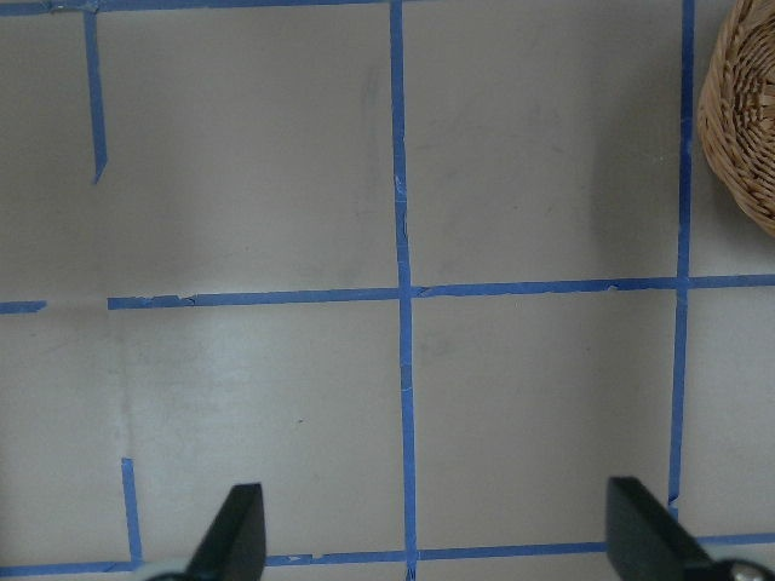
Tell the distance of the fingers tips to the basket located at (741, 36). Use inches.
15.8 inches
